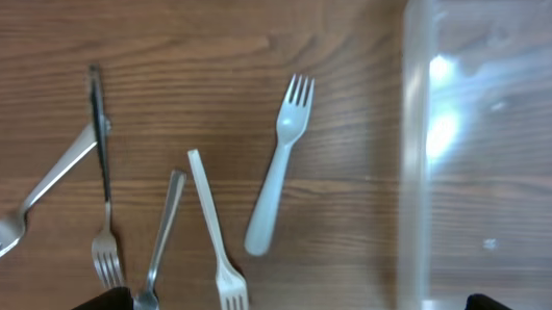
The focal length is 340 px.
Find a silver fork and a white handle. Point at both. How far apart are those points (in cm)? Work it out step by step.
Silver fork: pixel (147, 304), depth: about 31.9 cm
White handle: pixel (262, 220), depth: about 30.3 cm
Gap across the image: about 13.8 cm
Depth gap = 31.9 - 30.3 = 1.6 cm
Distance = sqrt(gap across the image^2 + depth gap^2) = sqrt(13.8^2 + 1.6^2) = 13.9 cm
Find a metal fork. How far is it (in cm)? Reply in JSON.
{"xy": [1, 237], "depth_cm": 31.7}
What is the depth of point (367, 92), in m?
0.287
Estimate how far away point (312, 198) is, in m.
0.300
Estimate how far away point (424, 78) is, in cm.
28.3
